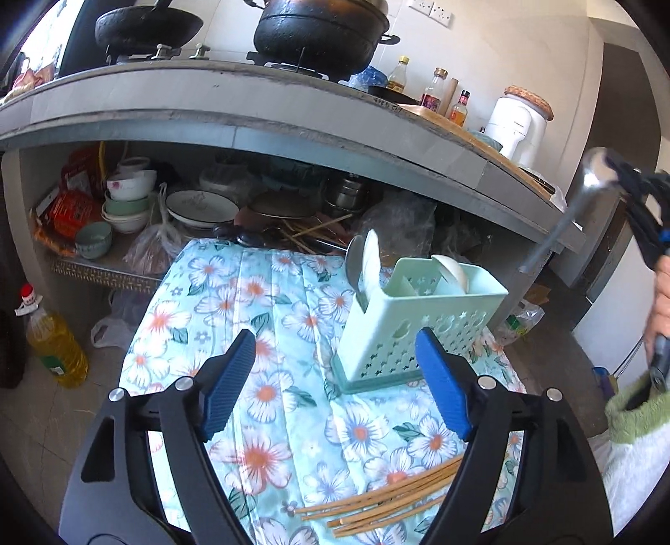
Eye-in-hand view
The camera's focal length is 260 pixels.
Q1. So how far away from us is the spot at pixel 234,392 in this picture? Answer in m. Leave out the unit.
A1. 0.081

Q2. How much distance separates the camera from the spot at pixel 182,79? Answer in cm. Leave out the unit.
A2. 20.5

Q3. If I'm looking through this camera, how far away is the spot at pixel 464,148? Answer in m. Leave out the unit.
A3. 0.326

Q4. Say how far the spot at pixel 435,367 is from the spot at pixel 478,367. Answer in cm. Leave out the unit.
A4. 33.4

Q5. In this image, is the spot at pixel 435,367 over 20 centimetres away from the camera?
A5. No

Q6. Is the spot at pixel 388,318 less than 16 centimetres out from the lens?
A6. No

